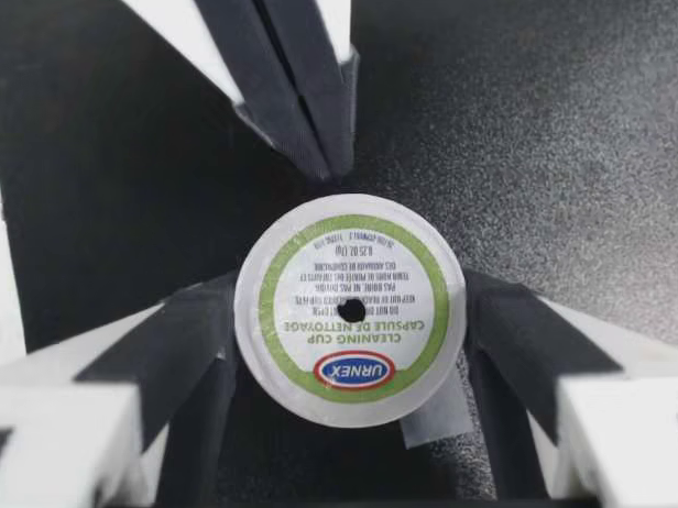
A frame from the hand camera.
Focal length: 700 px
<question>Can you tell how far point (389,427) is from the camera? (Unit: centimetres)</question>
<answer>Depth: 18 cm.</answer>
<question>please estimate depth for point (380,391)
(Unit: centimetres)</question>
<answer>Its depth is about 12 cm.</answer>
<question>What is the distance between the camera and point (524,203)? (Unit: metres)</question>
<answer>Around 0.19 m.</answer>
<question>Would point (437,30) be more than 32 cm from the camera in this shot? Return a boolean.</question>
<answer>false</answer>
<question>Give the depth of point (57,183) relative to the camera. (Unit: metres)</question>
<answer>It's 0.19 m away.</answer>
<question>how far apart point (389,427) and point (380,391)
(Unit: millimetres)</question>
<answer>I'd say 71 mm.</answer>
